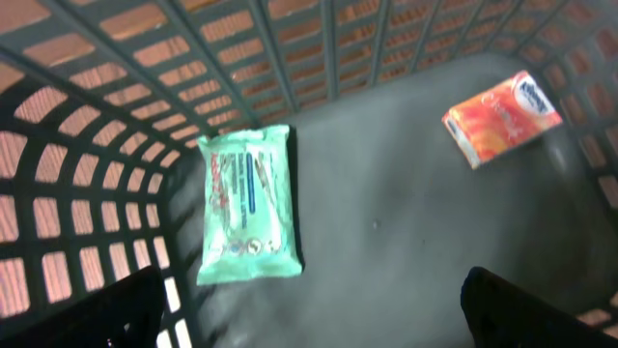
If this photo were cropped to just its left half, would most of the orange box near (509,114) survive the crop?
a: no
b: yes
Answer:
a
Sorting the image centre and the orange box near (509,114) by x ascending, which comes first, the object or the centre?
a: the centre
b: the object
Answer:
a
